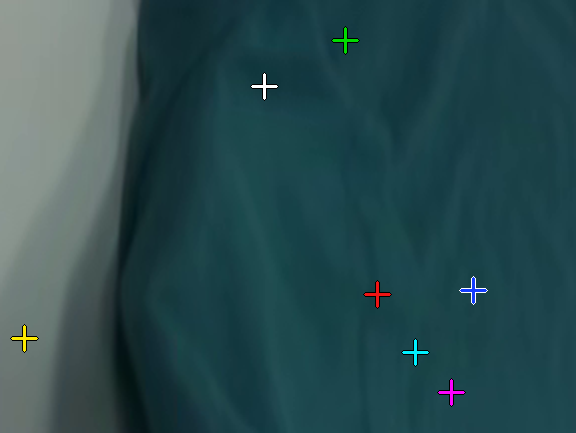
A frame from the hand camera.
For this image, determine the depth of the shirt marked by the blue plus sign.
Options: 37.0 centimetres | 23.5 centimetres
37.0 centimetres

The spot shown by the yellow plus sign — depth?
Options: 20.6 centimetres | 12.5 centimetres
20.6 centimetres

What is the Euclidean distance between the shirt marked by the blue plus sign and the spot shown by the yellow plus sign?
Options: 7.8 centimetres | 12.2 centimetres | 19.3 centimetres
19.3 centimetres

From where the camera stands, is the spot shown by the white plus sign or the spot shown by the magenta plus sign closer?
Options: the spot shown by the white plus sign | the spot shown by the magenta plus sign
the spot shown by the white plus sign

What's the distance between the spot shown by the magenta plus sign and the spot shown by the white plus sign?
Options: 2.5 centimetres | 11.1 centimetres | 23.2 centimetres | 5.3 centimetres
11.1 centimetres

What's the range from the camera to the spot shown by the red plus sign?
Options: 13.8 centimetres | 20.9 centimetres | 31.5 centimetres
31.5 centimetres

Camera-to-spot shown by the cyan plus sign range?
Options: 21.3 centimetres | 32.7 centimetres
32.7 centimetres

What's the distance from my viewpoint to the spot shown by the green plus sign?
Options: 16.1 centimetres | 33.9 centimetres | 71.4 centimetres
33.9 centimetres

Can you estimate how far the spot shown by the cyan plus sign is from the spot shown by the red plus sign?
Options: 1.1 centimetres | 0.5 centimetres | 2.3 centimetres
2.3 centimetres

